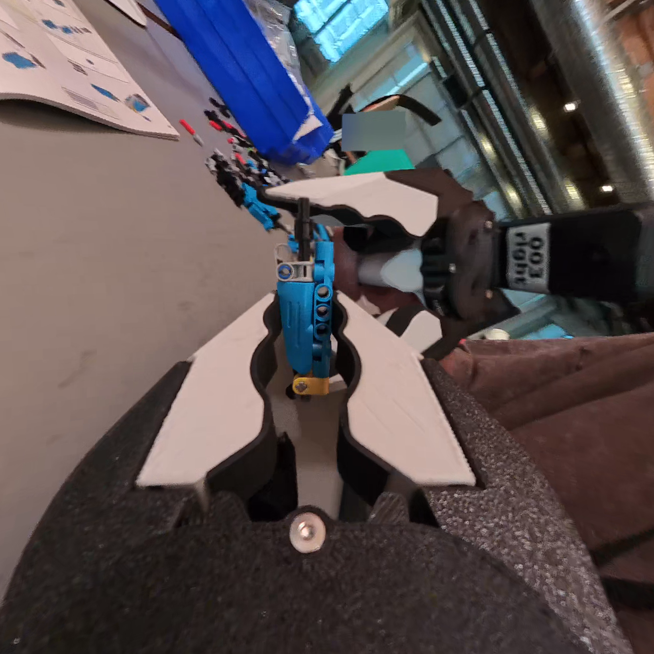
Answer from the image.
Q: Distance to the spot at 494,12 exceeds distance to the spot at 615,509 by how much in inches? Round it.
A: 149
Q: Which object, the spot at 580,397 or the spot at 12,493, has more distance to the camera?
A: spot at 580,397
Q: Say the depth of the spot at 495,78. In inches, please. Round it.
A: 175
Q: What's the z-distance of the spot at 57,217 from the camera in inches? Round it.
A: 6
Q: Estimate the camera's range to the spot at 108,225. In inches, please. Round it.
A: 7
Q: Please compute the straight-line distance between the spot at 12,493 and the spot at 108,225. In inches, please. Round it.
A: 5
